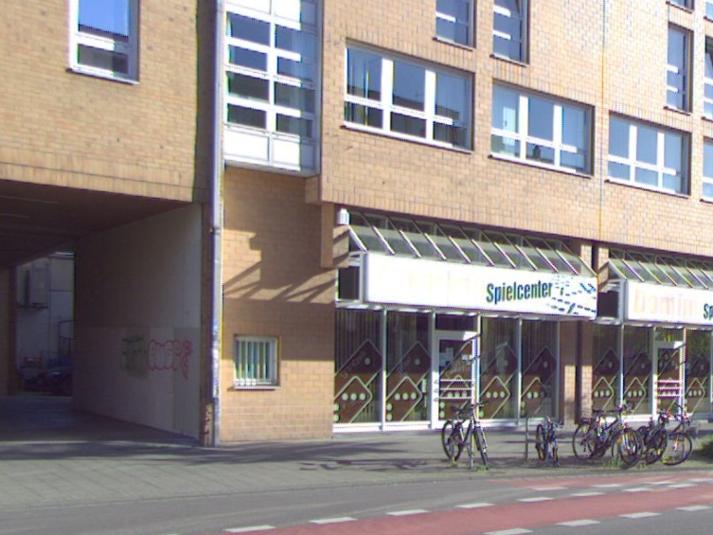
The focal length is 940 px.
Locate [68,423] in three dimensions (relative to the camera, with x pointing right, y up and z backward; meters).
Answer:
(-5.80, -3.12, -20.21)

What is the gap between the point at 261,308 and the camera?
19356mm

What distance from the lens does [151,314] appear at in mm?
20326

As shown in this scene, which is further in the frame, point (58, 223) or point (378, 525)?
point (58, 223)

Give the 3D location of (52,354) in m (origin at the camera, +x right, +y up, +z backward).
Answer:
(-11.66, -3.38, -38.99)

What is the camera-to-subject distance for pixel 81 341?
80.0ft

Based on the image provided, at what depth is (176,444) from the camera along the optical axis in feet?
57.3

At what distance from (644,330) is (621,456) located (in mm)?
9542

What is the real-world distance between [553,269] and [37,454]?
38.7 ft

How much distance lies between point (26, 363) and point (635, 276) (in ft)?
79.2

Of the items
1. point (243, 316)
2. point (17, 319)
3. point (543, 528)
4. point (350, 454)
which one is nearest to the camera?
point (543, 528)

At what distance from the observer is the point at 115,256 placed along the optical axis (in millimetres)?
22492

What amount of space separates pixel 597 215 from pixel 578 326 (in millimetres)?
2804

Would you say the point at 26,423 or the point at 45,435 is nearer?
the point at 45,435

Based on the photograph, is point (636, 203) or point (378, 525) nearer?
point (378, 525)

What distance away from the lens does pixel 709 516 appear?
32.0 feet

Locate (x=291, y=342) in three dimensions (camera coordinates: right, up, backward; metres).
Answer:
(-1.28, -1.49, -19.63)

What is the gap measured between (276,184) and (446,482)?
8218 mm

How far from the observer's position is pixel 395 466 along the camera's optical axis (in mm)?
15115

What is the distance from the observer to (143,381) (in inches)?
810

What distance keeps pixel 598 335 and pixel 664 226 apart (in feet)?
11.0

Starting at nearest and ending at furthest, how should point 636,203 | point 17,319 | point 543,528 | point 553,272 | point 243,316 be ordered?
1. point 543,528
2. point 243,316
3. point 553,272
4. point 636,203
5. point 17,319

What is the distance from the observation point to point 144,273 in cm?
2080
